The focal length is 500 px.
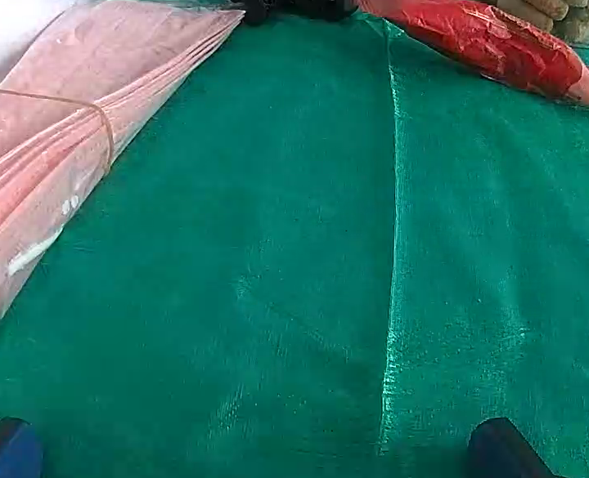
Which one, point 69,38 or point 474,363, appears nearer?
point 474,363

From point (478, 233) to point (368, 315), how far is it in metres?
0.049

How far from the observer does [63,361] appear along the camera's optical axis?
0.114 m

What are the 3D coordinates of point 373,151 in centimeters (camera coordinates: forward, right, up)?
(17.0, 2.7, 3.0)

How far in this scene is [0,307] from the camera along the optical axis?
0.114 metres

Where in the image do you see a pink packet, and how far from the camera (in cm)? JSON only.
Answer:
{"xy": [49, 150], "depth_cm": 12.7}

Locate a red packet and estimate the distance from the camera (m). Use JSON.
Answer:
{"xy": [483, 44], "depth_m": 0.197}

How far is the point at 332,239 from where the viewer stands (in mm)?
144

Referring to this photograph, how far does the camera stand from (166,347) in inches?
4.67

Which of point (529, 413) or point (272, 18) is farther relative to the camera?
point (272, 18)

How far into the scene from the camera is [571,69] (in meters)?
0.195

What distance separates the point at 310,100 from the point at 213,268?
8.6 cm

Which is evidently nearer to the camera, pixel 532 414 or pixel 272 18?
pixel 532 414

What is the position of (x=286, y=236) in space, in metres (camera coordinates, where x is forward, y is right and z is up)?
(0.144, -0.002, 0.001)

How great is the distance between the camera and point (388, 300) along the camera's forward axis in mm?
132

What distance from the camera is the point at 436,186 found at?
161mm

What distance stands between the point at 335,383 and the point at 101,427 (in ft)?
0.184

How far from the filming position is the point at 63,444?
100 millimetres

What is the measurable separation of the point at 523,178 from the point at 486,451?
0.353ft
